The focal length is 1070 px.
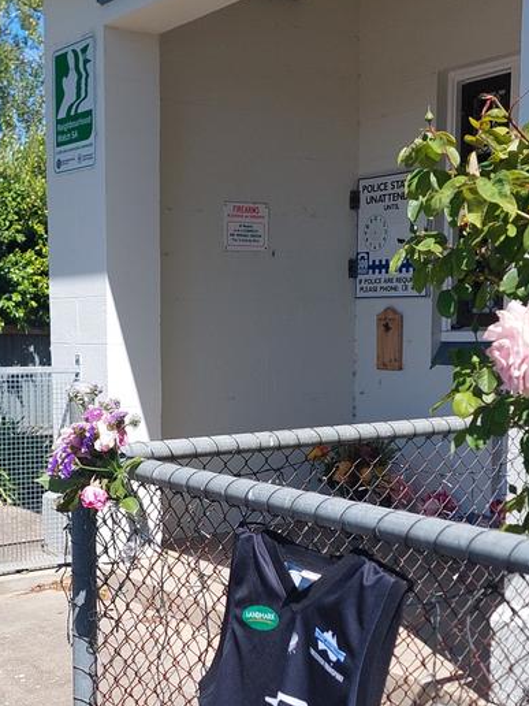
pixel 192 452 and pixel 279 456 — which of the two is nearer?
pixel 192 452

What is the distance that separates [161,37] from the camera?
7.11m

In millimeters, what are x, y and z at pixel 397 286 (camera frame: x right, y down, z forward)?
(880, -435, 7336)

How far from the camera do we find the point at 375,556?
1994mm

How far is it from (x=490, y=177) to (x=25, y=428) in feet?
15.1

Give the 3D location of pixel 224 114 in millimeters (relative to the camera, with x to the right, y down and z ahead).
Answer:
(-274, -1584, 7290)

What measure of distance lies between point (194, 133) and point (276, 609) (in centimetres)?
547

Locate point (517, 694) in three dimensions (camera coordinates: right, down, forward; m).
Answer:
(0.90, 1.22, 3.82)

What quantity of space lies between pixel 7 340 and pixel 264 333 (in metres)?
5.63

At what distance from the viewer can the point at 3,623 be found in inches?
231

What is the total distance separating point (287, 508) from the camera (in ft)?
6.76

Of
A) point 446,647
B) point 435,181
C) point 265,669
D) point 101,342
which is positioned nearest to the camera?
point 265,669

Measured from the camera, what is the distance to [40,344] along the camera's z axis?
40.6ft

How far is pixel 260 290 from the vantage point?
736cm

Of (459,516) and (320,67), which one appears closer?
(459,516)

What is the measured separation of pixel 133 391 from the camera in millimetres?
6655

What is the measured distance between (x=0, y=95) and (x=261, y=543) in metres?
23.8

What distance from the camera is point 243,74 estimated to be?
24.2ft

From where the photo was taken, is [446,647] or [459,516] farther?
[459,516]

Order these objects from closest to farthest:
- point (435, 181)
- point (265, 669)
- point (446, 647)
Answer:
point (265, 669)
point (435, 181)
point (446, 647)

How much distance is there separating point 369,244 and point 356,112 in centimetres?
93

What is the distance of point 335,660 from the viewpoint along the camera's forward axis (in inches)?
74.6

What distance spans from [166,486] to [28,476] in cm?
440
